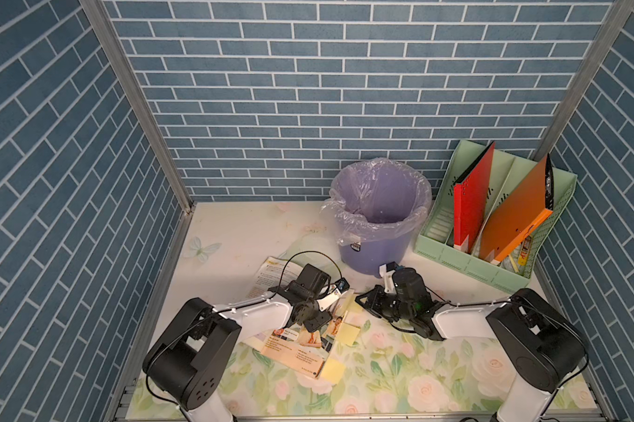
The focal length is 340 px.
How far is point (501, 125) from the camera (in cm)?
103.7
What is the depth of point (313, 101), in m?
0.969
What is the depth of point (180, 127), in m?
1.034
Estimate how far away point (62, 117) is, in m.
0.700
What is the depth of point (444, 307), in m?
0.714
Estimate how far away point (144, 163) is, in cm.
100.3
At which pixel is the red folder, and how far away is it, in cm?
(472, 191), 90.4 cm
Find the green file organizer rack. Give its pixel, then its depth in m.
(489, 215), 1.149 m
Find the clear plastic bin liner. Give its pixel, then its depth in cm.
(371, 197), 102.3 cm
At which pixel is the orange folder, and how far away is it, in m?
(530, 200), 0.798 m
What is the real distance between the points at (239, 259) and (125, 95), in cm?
54.0
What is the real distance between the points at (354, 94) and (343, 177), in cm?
24.1
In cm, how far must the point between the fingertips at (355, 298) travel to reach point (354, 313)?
4.0
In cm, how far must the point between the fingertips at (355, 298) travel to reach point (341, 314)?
6.0
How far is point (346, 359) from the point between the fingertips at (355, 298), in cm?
15.7
